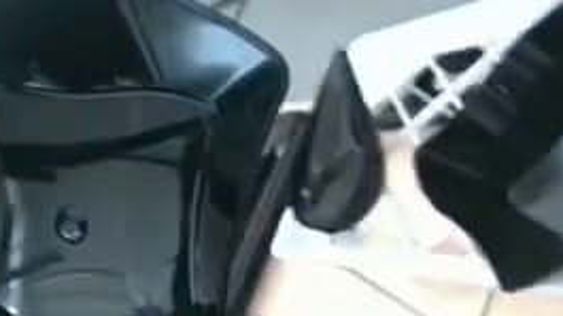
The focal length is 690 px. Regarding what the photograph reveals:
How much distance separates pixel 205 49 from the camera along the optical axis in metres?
0.127

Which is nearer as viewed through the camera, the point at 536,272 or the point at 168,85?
the point at 168,85

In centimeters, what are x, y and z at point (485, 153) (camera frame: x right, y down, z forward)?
(7.2, -0.1, 27.0)

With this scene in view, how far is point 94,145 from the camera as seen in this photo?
136 mm

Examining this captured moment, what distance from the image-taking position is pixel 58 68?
13.2cm

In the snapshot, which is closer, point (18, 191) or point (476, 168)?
point (18, 191)

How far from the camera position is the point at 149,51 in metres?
0.129

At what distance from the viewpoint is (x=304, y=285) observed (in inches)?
24.63

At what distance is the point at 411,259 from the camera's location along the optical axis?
346mm

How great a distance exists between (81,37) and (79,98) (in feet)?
0.041

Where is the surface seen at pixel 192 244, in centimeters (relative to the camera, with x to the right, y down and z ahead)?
(-1.7, 1.7, 13.3)

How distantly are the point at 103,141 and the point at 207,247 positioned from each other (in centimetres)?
3.0

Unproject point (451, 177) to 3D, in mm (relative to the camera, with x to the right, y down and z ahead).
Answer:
(61, 8, 274)

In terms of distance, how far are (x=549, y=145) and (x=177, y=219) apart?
17.1cm

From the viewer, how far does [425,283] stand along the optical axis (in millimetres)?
525

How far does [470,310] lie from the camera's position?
0.484 meters

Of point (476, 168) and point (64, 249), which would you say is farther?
point (476, 168)

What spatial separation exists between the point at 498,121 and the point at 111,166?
17.3 cm

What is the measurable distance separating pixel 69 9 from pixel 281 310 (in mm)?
530

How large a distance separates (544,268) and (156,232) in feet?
0.528

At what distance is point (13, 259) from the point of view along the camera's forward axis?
0.462 ft
